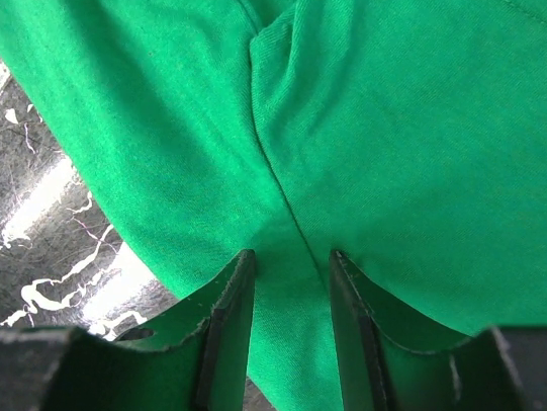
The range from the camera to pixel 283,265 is 156 mm.
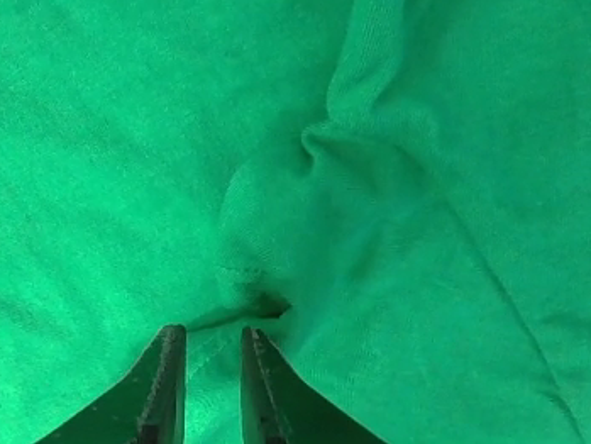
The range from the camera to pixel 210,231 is 173 mm.
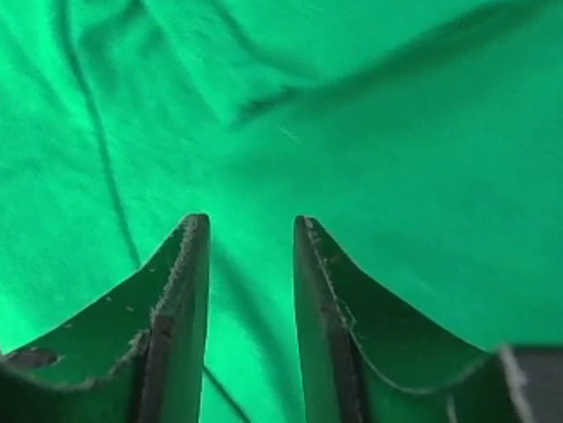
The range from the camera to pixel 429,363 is 73 mm.
